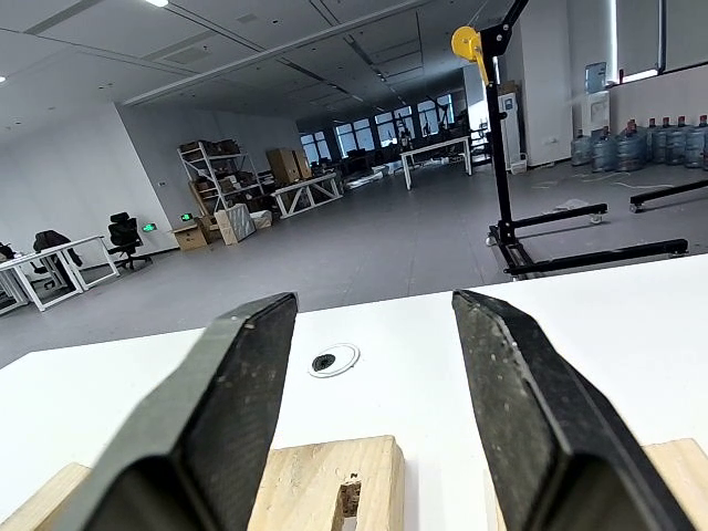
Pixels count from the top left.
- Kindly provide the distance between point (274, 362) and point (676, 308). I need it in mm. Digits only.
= 383
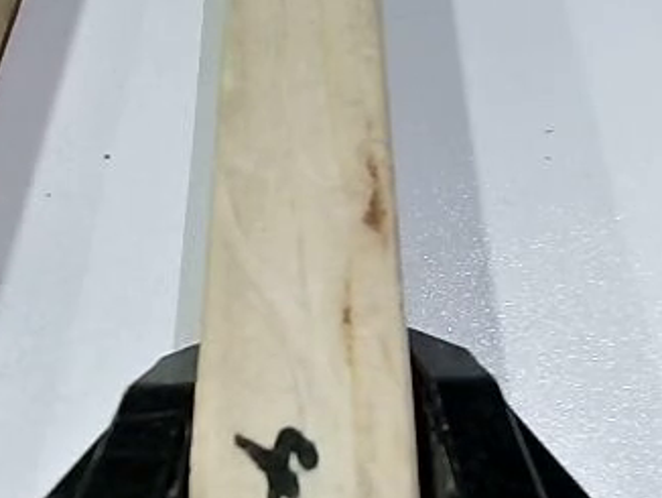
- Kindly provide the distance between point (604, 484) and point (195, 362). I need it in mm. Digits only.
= 64
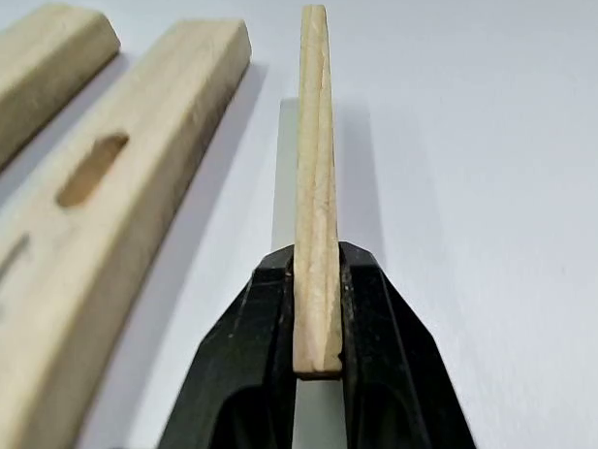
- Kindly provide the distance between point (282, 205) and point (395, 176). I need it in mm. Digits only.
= 55
